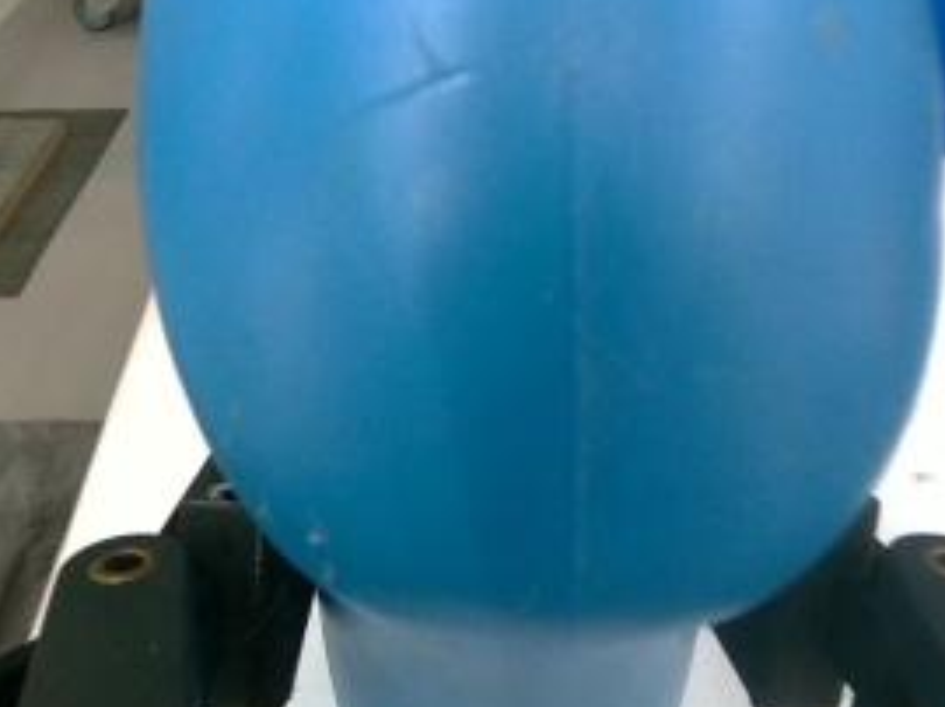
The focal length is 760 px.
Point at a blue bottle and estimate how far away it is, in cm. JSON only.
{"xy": [544, 194], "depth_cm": 4.6}
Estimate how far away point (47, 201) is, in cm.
154.4
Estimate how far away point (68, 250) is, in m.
1.434
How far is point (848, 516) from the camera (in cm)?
6.1
